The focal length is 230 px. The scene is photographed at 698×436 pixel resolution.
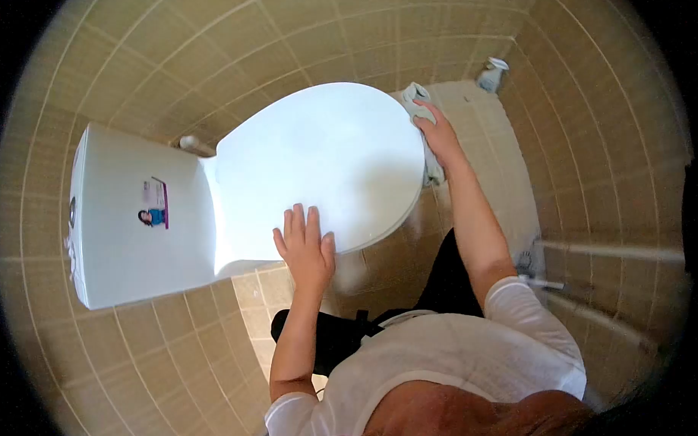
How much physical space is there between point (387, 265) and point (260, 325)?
0.602m

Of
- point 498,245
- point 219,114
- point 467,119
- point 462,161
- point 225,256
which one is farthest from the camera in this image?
point 467,119

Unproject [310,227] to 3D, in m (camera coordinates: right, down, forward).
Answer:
(-0.066, 0.017, 0.397)

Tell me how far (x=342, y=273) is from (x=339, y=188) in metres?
0.502

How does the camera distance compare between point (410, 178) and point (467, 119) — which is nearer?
point (410, 178)

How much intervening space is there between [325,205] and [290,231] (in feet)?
0.262

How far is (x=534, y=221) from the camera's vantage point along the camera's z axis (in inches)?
28.56

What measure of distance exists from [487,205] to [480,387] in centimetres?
29.0

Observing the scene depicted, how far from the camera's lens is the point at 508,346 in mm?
179

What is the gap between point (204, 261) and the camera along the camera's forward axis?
49.4 centimetres

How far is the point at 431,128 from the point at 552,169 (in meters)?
0.622

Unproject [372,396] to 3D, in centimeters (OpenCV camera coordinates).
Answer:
(2.9, 21.7, 22.1)

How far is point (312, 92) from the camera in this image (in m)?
0.428

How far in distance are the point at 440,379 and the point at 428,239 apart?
62.9 cm

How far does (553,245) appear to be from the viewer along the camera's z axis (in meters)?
0.622

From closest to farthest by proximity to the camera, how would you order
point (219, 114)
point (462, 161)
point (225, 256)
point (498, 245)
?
1. point (498, 245)
2. point (462, 161)
3. point (225, 256)
4. point (219, 114)

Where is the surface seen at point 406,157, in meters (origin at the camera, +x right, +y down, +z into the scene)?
(0.105, -0.109, 0.404)

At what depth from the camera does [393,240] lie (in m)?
0.810

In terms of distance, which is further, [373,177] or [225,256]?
[225,256]

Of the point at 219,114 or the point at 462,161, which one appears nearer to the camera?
the point at 462,161

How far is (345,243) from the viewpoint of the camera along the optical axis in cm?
42.3

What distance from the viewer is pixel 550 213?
0.621 m

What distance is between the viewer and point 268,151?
440 millimetres
